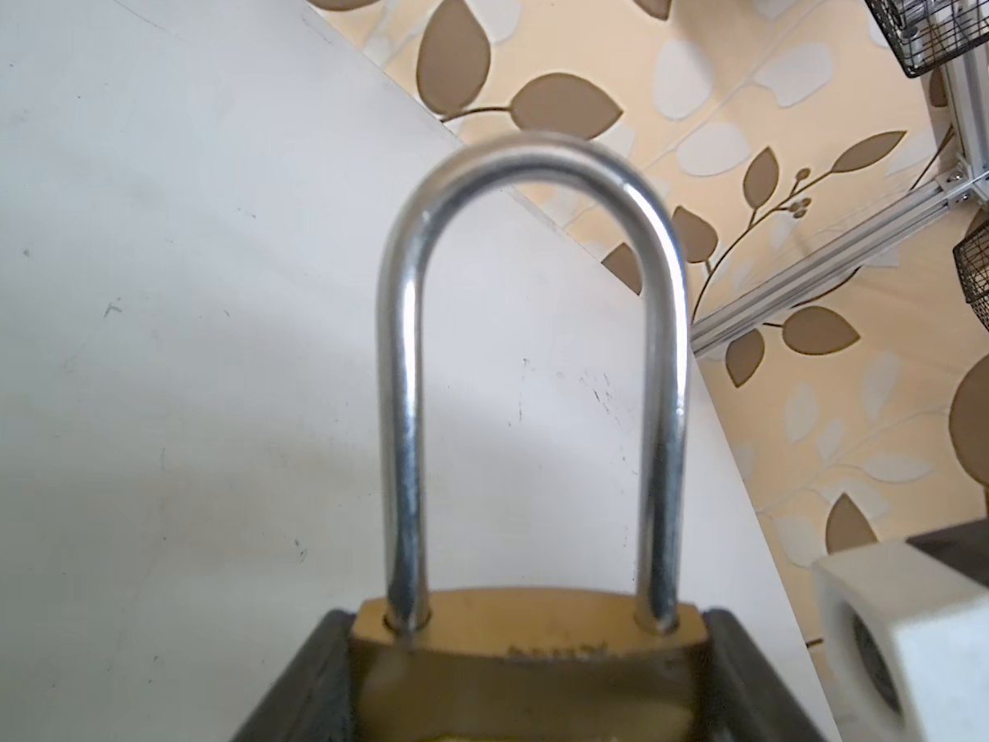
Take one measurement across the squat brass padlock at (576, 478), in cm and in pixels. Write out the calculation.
Actual size ≈ 4.6 cm
Edge pixels: (384, 478), (681, 478)
Size in the image = 681 - 384 = 297 px
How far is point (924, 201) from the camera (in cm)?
70.1
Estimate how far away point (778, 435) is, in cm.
74.0
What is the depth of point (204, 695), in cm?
16.3
